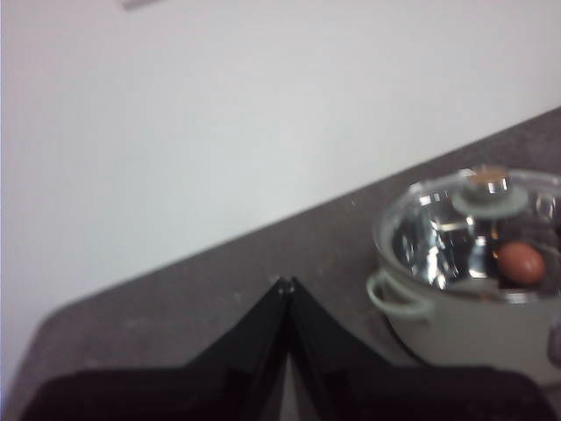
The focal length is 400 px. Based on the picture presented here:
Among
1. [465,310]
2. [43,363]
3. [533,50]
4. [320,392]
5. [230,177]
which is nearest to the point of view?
[320,392]

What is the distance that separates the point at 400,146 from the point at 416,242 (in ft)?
1.40

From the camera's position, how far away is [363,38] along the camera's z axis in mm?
764

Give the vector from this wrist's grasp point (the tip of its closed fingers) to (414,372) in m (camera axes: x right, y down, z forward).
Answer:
(0.018, -0.004, -0.076)

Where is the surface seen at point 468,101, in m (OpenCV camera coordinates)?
(0.402, -0.243, 0.886)

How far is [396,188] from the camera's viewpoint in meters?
0.82

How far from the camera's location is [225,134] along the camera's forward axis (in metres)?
0.76

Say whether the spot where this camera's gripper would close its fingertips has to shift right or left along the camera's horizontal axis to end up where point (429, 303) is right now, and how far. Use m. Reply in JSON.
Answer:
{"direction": "right", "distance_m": 0.133}

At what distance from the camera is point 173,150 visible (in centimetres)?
74.3

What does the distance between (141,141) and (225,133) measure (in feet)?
0.50

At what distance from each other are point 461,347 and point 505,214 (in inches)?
5.23

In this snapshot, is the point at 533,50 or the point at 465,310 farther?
the point at 533,50

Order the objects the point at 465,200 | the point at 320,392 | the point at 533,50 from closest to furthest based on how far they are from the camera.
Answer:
the point at 320,392 → the point at 465,200 → the point at 533,50

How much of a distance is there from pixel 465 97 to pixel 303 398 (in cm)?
92.3

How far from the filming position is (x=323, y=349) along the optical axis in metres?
0.09

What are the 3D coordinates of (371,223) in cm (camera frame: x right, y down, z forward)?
(15.6, 2.3, 73.6)

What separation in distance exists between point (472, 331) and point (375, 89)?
0.58 metres

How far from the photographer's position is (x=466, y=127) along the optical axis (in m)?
0.91

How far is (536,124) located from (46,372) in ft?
3.51

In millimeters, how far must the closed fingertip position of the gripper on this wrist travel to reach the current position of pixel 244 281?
573

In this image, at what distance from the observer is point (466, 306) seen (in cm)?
34.8

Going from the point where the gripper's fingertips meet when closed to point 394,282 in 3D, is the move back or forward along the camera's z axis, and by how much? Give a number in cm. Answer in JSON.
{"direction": "forward", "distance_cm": 27.6}

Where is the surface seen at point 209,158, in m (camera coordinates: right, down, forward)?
(-0.149, -0.102, 0.769)

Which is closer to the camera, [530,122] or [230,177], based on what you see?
[230,177]

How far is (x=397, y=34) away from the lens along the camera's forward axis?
0.78 m

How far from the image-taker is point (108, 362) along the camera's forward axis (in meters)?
0.61

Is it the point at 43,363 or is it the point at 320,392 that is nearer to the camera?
the point at 320,392
